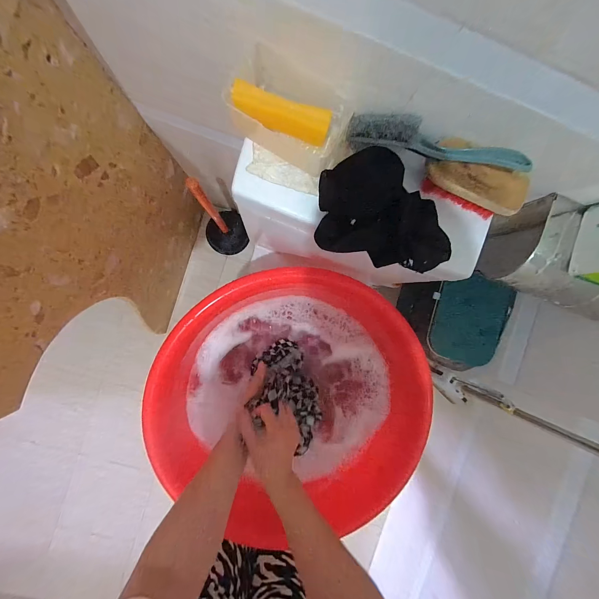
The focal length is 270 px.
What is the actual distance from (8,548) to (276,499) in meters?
1.521

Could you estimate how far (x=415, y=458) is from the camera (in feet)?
1.740

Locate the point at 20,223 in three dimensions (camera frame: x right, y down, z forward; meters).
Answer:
(-0.367, -0.100, 0.352)

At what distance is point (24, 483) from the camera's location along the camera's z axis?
1.143 meters

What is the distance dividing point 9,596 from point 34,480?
387 millimetres

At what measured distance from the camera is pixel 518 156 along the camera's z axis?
0.937 feet

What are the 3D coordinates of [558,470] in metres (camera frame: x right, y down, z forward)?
(0.657, 0.433, 0.678)

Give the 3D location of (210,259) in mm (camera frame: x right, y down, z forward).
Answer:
(-344, -154, 1036)

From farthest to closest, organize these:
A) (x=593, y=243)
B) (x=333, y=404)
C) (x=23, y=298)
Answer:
(x=333, y=404) > (x=23, y=298) > (x=593, y=243)

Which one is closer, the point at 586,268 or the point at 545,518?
the point at 586,268

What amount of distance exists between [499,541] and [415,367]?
674 mm

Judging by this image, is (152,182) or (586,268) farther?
(152,182)

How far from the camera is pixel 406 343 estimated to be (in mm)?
525

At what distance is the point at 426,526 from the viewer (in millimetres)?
981

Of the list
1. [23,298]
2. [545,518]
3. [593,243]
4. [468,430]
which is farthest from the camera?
[468,430]

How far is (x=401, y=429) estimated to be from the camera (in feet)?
1.847

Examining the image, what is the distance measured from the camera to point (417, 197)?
32.6 cm

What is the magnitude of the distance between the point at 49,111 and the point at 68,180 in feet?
0.292

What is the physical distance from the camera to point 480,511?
81.7cm

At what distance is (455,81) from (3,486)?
1972 mm

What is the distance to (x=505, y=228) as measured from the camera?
435 mm

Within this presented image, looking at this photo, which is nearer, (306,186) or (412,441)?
(306,186)

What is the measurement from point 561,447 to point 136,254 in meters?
1.167
